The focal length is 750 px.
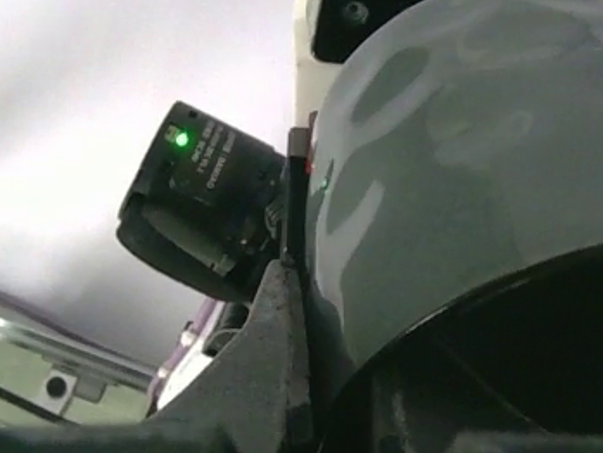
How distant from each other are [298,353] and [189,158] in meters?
0.21

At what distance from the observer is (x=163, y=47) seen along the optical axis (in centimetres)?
76.5

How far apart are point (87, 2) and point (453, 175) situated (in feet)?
2.38

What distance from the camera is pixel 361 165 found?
12.3 cm

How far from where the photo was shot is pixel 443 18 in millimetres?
137

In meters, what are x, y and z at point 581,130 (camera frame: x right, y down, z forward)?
(0.040, -0.014, 0.104)

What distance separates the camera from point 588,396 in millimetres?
160

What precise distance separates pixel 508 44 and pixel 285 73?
2.126 ft

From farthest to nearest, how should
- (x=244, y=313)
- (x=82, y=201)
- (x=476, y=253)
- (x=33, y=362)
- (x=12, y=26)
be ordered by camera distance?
1. (x=33, y=362)
2. (x=82, y=201)
3. (x=12, y=26)
4. (x=244, y=313)
5. (x=476, y=253)

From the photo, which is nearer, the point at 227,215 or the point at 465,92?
the point at 465,92

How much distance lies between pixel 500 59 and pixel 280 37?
2.120ft

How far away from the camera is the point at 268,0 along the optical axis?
0.73 meters

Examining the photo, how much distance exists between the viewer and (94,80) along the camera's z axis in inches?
31.04

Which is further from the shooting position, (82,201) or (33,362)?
(33,362)

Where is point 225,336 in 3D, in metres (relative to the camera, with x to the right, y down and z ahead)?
(-0.038, 0.055, 0.383)

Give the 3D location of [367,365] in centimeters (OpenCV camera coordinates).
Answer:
(0.9, 1.8, 9.5)

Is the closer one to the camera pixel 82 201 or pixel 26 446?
pixel 26 446

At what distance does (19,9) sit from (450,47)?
73.6 cm

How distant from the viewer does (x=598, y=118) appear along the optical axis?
10.5 centimetres

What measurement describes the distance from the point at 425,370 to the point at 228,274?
24.1 centimetres

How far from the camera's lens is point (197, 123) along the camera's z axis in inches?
12.18

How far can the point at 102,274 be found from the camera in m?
0.88

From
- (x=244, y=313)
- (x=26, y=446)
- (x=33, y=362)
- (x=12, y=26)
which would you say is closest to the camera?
(x=26, y=446)
